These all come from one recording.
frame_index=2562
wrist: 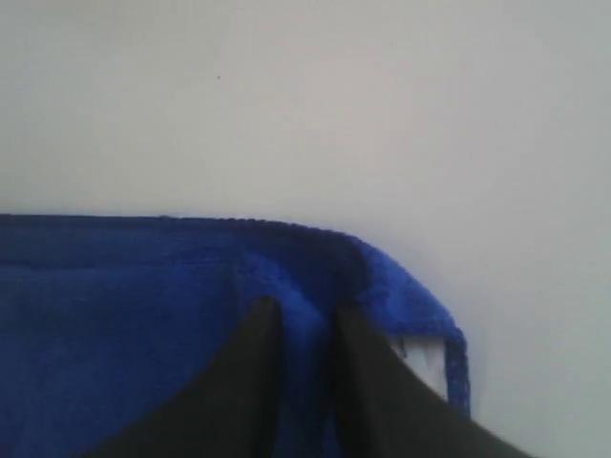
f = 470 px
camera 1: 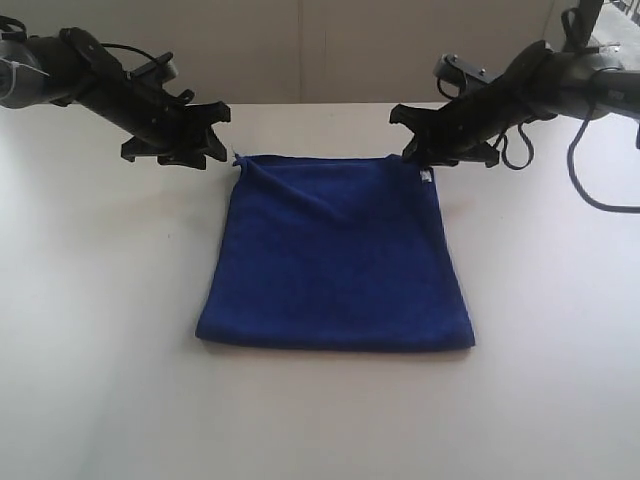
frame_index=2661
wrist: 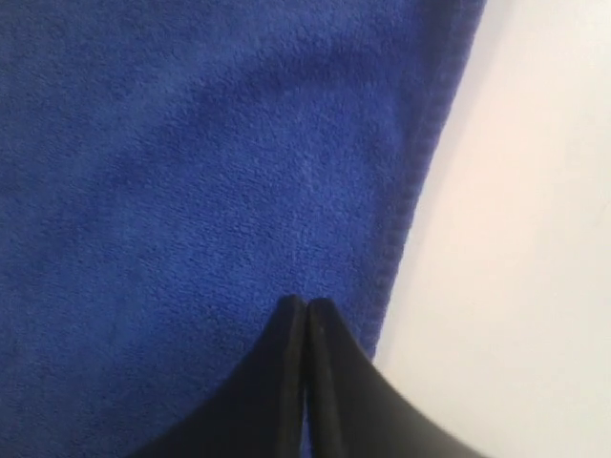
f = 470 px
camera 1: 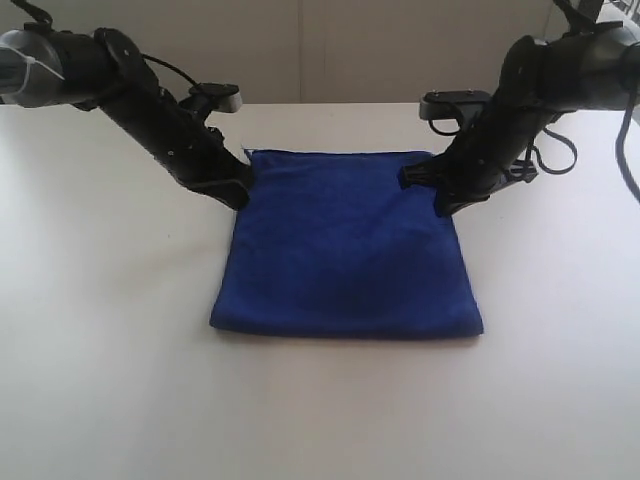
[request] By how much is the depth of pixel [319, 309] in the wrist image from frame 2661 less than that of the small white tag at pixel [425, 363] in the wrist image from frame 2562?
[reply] 2.6 centimetres
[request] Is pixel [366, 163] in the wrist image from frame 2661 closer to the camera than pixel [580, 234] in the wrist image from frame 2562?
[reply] No
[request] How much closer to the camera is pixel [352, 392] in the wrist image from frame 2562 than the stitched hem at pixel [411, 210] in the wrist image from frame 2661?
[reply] 6.6 centimetres
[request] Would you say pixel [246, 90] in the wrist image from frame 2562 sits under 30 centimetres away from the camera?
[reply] Yes
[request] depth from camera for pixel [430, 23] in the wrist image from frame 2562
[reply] 15.4 centimetres
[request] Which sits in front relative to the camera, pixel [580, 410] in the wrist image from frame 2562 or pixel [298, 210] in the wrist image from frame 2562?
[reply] Pixel [580, 410] in the wrist image from frame 2562
